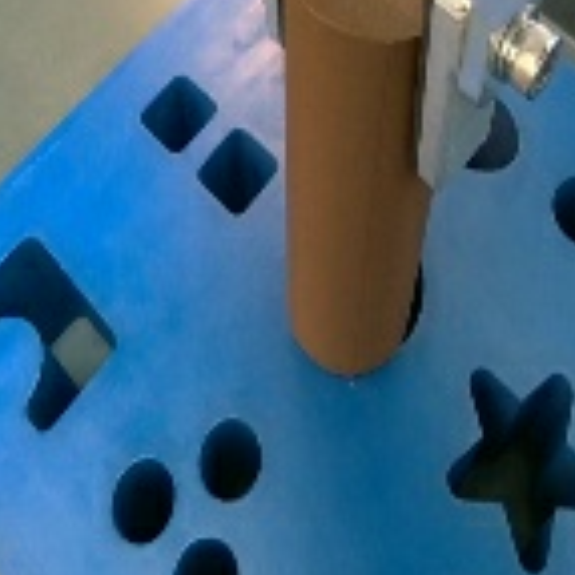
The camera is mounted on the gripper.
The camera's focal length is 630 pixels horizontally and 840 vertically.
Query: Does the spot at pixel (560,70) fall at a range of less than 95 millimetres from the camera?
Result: No.
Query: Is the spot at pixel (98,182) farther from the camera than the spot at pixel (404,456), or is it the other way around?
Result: The spot at pixel (98,182).
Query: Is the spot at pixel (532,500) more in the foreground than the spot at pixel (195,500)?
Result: No.
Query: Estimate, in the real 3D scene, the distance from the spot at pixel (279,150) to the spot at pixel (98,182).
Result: ~67 millimetres.
